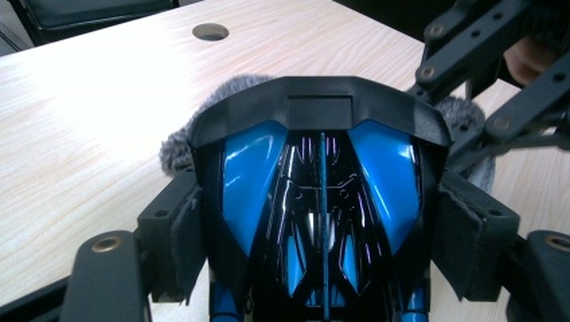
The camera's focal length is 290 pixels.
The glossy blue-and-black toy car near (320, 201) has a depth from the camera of 75 mm.
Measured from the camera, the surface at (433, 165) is 76 mm away.
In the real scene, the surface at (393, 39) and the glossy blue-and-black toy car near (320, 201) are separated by 466 mm, point to point.
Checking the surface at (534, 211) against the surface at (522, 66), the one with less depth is the surface at (522, 66).
